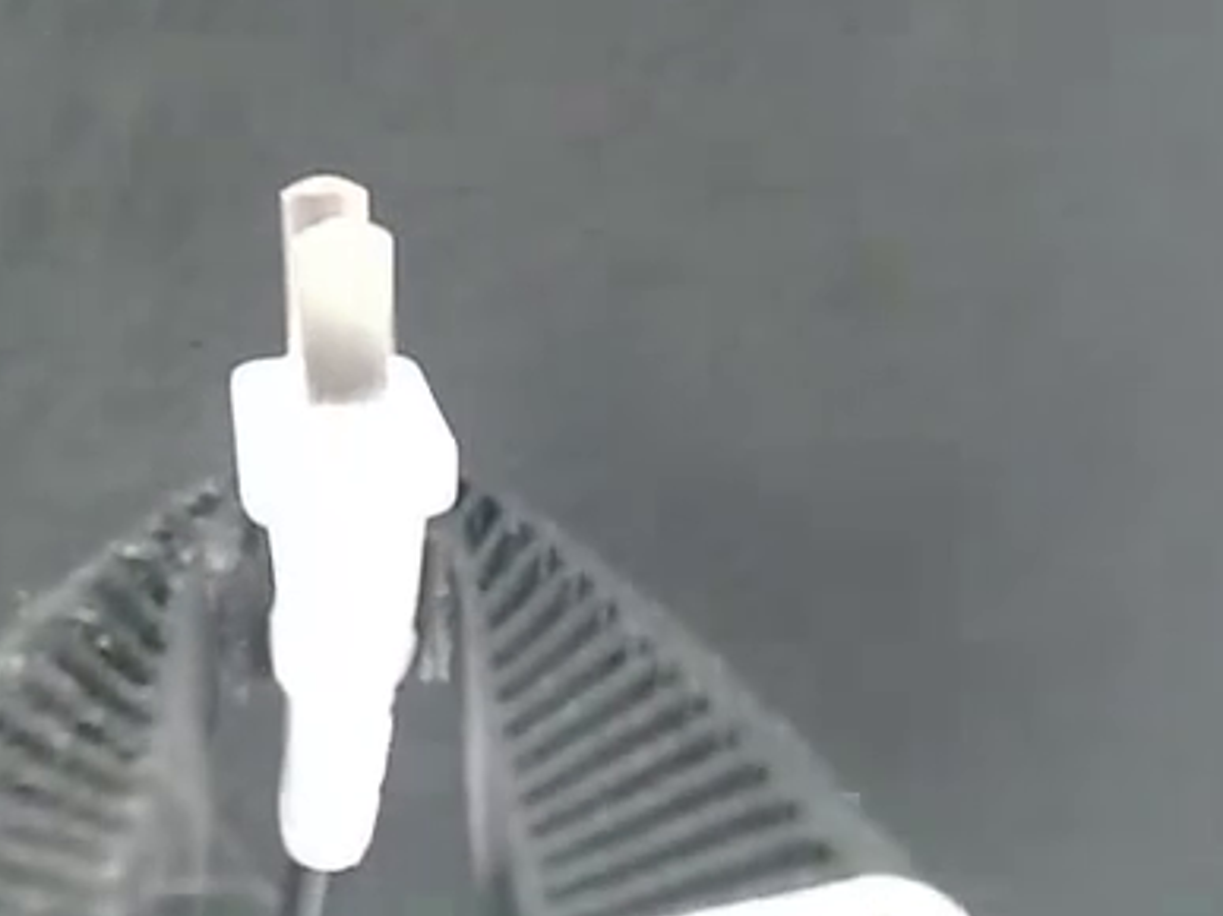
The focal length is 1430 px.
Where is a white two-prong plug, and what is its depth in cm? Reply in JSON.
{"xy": [346, 446], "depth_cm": 11.4}
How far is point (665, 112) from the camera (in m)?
0.215
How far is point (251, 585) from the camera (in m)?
0.116
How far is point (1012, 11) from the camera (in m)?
0.234
